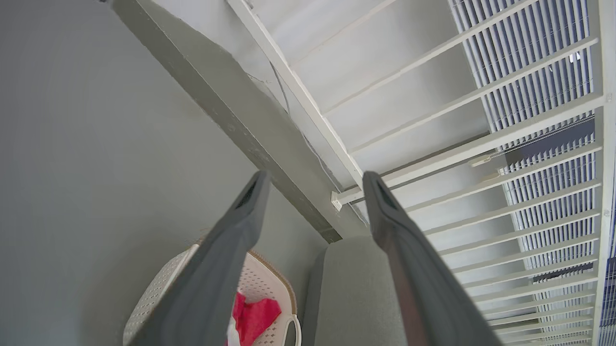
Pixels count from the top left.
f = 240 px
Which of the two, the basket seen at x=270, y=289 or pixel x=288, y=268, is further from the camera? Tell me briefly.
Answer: Depth comparison of the basket seen at x=270, y=289 and pixel x=288, y=268: the farther is pixel x=288, y=268.
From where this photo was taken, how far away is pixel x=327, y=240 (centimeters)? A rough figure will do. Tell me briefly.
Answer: The distance from the camera to pixel x=327, y=240 is 101 centimeters.
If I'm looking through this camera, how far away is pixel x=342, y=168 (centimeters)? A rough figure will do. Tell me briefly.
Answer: Seen from the camera, pixel x=342, y=168 lies at a depth of 120 centimeters.
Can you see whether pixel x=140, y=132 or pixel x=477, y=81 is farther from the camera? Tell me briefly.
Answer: Seen from the camera, of pixel x=140, y=132 and pixel x=477, y=81 the further one is pixel x=477, y=81.
